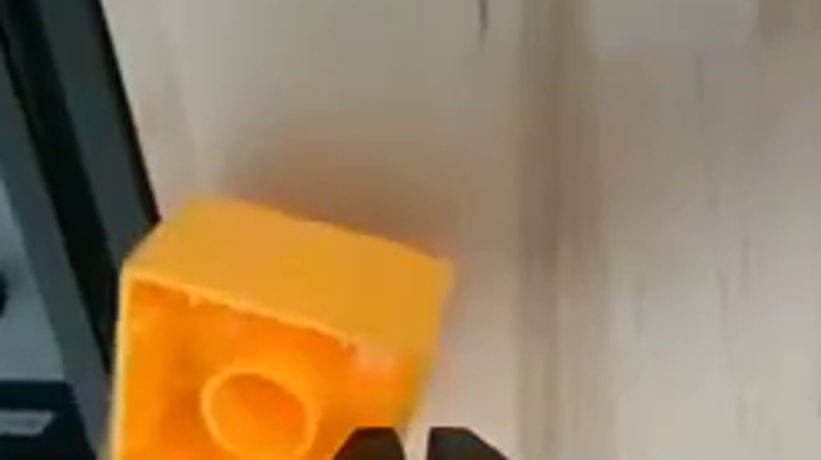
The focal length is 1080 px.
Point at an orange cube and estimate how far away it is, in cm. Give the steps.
Pixel: (263, 362)
Endpoints: (118, 334), (415, 414)
Apparent span = sqrt((415 - 118)**2 + (414 - 334)**2) = 308 px
Actual span ~ 3.3 cm
Distance from the camera = focal length * actual span / apparent span = 1080 * 3.3 / 308 = 11.6 cm
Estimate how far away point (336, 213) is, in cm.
13.0
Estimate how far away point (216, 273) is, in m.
0.114
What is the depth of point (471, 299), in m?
0.131
